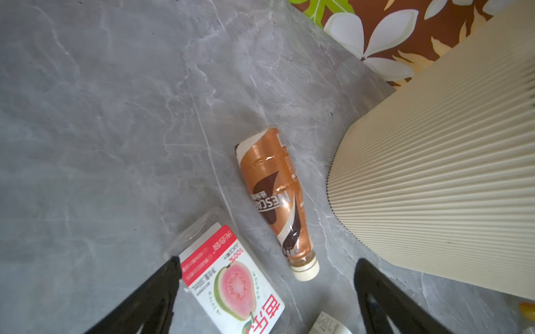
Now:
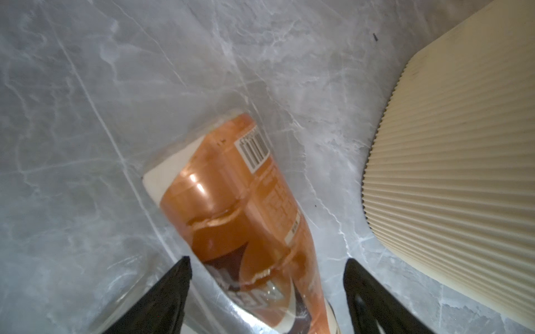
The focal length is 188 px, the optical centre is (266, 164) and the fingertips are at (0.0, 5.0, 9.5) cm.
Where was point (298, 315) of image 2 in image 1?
[295, 217]
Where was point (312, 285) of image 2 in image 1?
[302, 205]
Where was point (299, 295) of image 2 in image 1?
[296, 205]
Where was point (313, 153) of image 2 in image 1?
[300, 163]
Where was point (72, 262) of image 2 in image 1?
[177, 192]
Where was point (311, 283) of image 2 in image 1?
[301, 204]
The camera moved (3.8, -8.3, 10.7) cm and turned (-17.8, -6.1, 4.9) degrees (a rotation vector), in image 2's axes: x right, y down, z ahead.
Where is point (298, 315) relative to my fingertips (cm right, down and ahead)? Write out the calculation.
Same point in image 1: (295, 217)
Lens distortion: small
Corrected for the turn = (295, 217) rotated by (17.8, 6.1, -4.9) degrees = (317, 154)
Parallax in y = 154 - 315 = -161 px
Pixels from centre = 154 - 164 = -10 px
Depth = (focal length · move down - pixels from centre · move ahead) / parallax = (188 · (-8.3) - (-10) · 10.7) / (-161) = (-1560.4 - (-107)) / (-161) = -1453.4 / (-161) = 9.0 cm
Right of the camera ≈ 1.5 cm
Down from the camera ≈ 6.8 cm
From the fingertips = (right, down, depth) - fingertips = (1.5, 6.8, 9.0) - (0.0, 5.0, 9.5) = (1.5, 1.8, -0.5) cm
Would the fingertips close on that exact spot? maybe
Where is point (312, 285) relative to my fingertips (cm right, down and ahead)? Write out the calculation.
Same point in image 1: (302, 205)
Lens distortion: small
Corrected for the turn = (302, 205) rotated by (17.8, 6.1, -4.9) degrees = (324, 142)
Parallax in y = 142 - 285 = -143 px
Pixels from centre = 142 - 164 = -22 px
Depth = (focal length · move down - pixels from centre · move ahead) / parallax = (188 · (-8.3) - (-22) · 10.7) / (-143) = (-1560.4 - (-235.4)) / (-143) = -1325 / (-143) = 9.3 cm
Right of the camera ≈ 2.3 cm
Down from the camera ≈ 5.6 cm
From the fingertips = (right, down, depth) - fingertips = (2.3, 5.6, 9.3) - (0.0, 5.0, 9.5) = (2.3, 0.6, -0.2) cm
Would the fingertips close on that exact spot? maybe
